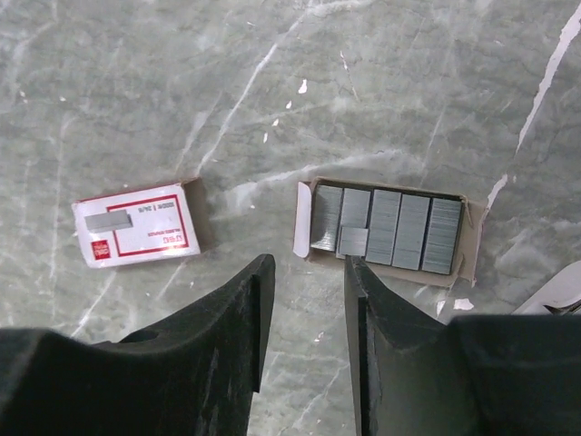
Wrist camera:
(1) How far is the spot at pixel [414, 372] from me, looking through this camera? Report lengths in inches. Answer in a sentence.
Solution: As far as I can tell, the spot at pixel [414, 372] is 1.9 in from the camera.
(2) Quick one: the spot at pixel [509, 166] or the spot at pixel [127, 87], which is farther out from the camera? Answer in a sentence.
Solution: In this photo, of the spot at pixel [127, 87] and the spot at pixel [509, 166], the more distant one is the spot at pixel [127, 87].
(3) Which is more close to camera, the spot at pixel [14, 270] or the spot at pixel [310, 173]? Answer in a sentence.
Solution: Checking the spot at pixel [14, 270] against the spot at pixel [310, 173], the one with less depth is the spot at pixel [310, 173].
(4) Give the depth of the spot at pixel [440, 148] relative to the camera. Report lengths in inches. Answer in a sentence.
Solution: The estimated depth of the spot at pixel [440, 148] from the camera is 6.9 in.
